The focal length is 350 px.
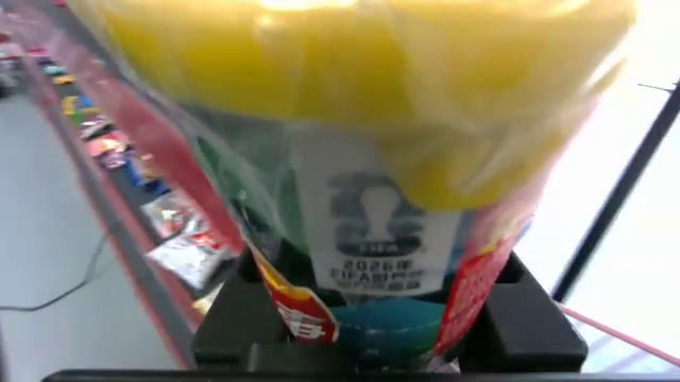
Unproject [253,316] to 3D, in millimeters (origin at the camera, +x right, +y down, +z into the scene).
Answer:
(-20, 29, 79)

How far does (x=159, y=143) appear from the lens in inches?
11.41

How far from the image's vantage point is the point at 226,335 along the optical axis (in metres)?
0.07

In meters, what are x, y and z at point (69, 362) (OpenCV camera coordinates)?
(-0.736, 0.461, 0.920)

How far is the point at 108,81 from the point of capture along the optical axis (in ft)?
1.24

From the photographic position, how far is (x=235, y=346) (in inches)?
2.84

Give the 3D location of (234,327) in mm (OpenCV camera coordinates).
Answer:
(-24, 30, 77)

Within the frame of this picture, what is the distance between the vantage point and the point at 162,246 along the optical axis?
643 mm

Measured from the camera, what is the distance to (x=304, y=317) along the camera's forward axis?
68 mm

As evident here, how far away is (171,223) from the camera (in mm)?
709

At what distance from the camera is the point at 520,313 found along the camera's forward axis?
7.7 cm

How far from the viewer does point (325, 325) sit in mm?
67
